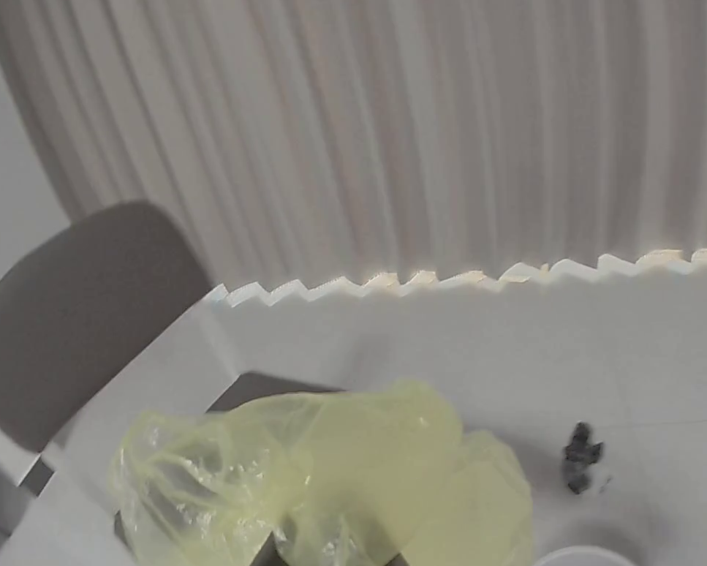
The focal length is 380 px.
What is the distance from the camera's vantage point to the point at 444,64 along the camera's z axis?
1.13 metres

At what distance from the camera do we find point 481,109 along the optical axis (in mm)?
1143

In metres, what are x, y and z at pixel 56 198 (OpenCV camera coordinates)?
(-1.712, -0.520, 1.798)

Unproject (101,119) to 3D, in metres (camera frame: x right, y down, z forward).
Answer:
(-1.157, -0.786, 1.474)

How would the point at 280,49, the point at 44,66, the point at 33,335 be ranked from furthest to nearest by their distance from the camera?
the point at 44,66
the point at 280,49
the point at 33,335

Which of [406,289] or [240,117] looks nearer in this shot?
[240,117]

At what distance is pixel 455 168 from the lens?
129.9 centimetres

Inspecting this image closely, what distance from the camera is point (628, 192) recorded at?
117.1 centimetres

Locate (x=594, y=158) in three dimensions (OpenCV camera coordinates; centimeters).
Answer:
(80.5, -41.8, 112.8)

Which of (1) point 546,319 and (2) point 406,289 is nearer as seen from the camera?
(1) point 546,319

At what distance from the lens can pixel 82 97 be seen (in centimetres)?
142.6

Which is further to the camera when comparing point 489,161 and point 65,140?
point 65,140

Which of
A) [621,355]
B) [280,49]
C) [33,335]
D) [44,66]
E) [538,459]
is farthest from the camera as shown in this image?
[44,66]

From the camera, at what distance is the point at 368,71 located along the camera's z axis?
1.18 m

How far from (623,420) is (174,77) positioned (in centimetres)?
192.3

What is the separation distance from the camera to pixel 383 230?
4.928 feet

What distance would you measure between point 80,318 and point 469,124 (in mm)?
1214

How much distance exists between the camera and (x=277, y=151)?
1.42 metres

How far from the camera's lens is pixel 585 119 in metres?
1.08

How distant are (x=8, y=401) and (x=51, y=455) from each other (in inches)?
4.42

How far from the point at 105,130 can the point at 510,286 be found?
75.79 inches

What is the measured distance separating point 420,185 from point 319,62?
56.5 centimetres

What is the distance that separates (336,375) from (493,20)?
4.146 ft
